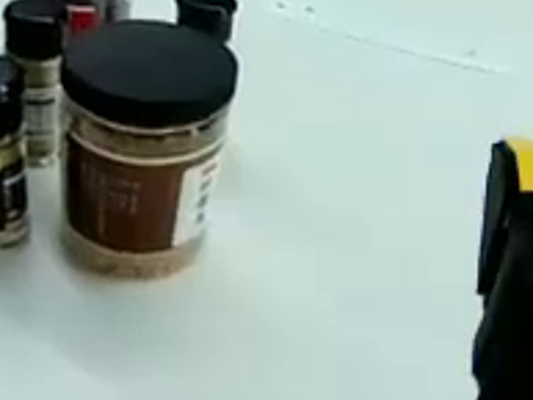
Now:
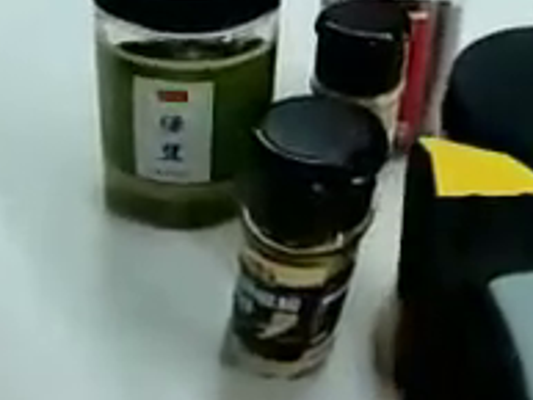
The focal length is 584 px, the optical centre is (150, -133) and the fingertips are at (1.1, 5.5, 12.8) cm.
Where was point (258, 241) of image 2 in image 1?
out of view
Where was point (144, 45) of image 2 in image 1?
out of view
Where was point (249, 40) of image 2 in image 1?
out of view
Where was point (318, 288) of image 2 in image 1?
[0, 172]
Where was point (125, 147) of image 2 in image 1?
out of view
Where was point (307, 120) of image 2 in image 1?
out of view
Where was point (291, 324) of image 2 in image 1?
out of view
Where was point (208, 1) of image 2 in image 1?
out of view
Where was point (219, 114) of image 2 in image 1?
out of view
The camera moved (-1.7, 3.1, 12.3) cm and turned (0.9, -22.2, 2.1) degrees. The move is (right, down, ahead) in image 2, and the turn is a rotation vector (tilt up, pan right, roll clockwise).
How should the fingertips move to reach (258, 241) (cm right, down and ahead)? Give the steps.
Match in image 1: out of view, so can't triangulate
Depth by eye: about 13.8 cm
Right of the camera: about 3.0 cm
Down from the camera: about 10.6 cm
Offset = (right, down, depth) - fingertips = (3.0, 10.6, 13.8) - (1.1, 5.5, 12.8) = (1.9, 5.1, 1.0) cm
If I closed now, would that point be between the fingertips? no
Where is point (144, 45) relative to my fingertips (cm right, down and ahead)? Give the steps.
Match in image 1: out of view, so can't triangulate
Depth by eye: about 22.3 cm
Right of the camera: about -0.2 cm
Down from the camera: about 7.1 cm
Offset = (right, down, depth) - fingertips = (-0.2, 7.1, 22.3) - (1.1, 5.5, 12.8) = (-1.3, 1.6, 9.5) cm
If I closed now, would that point be between the fingertips? no
